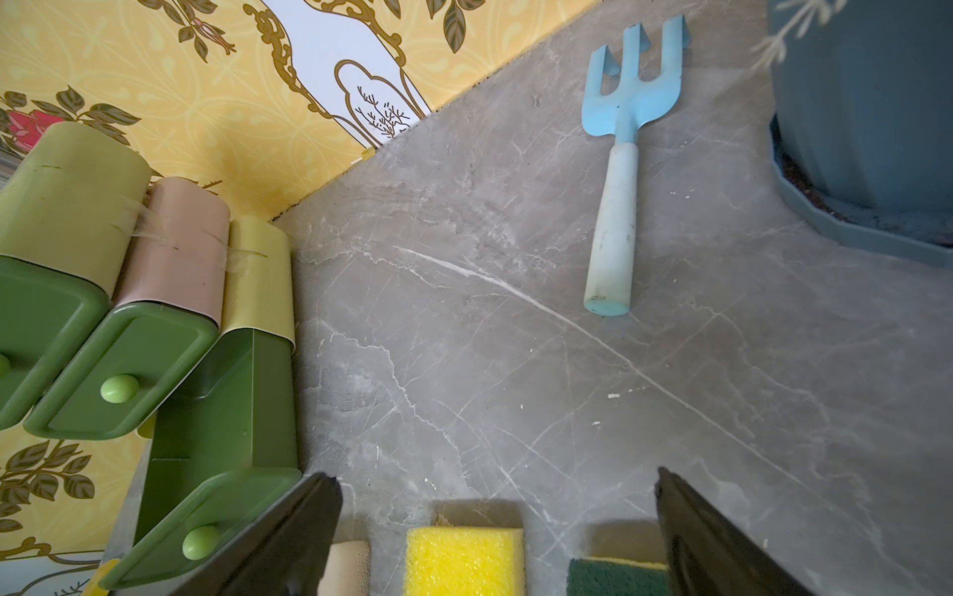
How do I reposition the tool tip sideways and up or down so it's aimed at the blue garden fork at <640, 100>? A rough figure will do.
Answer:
Approximately 0.10 m to the right and 0.10 m up.
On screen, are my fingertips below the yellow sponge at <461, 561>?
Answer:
No.
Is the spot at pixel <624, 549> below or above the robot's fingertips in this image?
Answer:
The spot at pixel <624, 549> appears below the robot's fingertips in the image.
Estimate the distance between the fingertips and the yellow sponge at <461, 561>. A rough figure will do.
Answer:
That's about 0.12 m.
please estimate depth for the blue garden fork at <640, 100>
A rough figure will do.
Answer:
It's roughly 0.22 m from the lens.
